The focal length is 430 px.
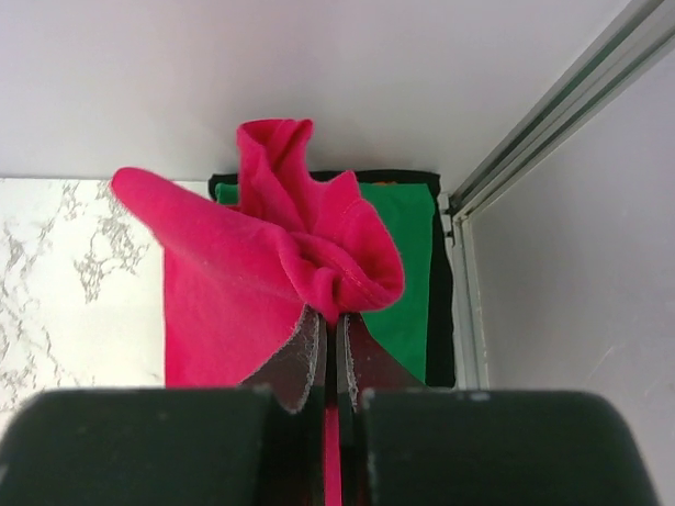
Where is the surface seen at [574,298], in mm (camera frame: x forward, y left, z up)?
(359, -200, -38)

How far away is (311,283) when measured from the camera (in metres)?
0.135

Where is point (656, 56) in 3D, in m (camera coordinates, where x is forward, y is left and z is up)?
(0.275, -0.208, 0.128)

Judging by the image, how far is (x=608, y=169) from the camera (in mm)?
320

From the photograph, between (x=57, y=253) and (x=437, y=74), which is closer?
(x=437, y=74)

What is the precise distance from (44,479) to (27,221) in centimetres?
52.9

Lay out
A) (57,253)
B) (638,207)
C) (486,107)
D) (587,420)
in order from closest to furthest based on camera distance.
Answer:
(587,420)
(638,207)
(486,107)
(57,253)

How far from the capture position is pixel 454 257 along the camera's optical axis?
21.07 inches

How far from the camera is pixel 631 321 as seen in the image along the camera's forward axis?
30.2 cm

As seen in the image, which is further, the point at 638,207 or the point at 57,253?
the point at 57,253

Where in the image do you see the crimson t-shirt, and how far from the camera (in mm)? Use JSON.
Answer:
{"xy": [248, 268], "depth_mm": 162}

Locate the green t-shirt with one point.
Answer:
(409, 291)

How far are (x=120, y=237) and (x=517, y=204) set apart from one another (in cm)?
42.5

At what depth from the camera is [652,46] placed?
0.272 metres

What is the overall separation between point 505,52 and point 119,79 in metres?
0.285

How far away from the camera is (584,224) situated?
0.347 metres

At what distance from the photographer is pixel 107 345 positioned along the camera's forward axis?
43.1 centimetres

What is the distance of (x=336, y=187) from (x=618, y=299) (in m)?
0.271

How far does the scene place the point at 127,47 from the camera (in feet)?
0.952
